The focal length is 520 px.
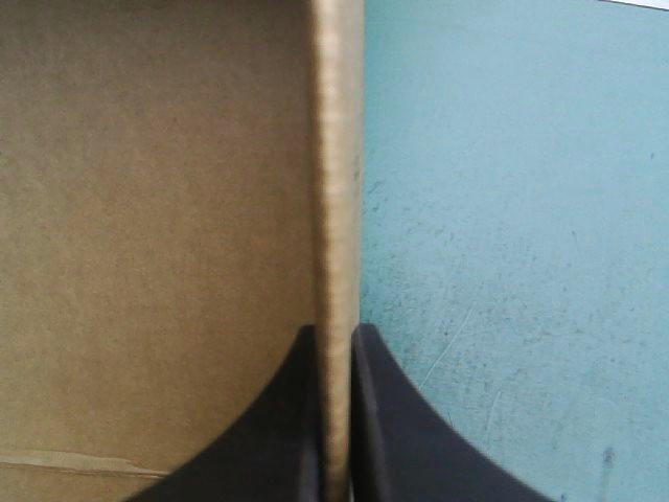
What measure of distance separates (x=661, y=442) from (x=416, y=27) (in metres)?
0.36

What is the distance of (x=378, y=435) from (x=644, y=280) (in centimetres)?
34.7

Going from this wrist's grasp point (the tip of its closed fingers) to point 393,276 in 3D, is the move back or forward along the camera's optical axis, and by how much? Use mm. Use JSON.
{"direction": "forward", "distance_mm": 251}

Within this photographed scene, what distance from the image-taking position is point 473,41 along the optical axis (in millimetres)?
439

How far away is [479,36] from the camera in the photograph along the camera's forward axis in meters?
0.44

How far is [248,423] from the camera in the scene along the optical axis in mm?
79

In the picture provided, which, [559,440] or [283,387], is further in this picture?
[559,440]

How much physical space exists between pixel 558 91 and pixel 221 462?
42.2 cm

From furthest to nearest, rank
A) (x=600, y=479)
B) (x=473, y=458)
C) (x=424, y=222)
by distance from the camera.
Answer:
(x=424, y=222)
(x=600, y=479)
(x=473, y=458)

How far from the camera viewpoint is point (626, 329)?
13.62 inches

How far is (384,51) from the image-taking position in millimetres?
443

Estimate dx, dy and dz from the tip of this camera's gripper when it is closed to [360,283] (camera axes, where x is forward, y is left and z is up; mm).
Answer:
(251, -18, -9)

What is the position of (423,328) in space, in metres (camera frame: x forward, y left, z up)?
(0.358, -0.063, -0.071)

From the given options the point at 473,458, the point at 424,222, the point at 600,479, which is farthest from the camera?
the point at 424,222

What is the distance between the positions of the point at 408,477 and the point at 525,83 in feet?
1.35

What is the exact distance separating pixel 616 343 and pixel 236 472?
1.134 ft

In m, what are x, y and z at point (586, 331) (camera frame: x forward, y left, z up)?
(0.348, -0.170, -0.070)

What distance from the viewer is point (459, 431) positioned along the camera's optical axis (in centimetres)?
33.3

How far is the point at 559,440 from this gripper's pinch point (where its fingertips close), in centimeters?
26.7

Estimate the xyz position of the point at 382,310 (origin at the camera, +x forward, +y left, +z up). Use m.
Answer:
(0.365, -0.035, -0.059)

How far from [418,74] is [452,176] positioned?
0.10m

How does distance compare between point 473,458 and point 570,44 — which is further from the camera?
point 570,44

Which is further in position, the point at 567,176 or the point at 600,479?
the point at 567,176

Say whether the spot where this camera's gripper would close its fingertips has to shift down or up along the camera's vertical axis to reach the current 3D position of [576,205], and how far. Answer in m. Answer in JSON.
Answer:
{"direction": "up", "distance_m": 0.048}

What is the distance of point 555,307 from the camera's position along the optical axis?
35.5cm

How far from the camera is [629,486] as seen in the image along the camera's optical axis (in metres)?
0.31

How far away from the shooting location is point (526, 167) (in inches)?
15.52
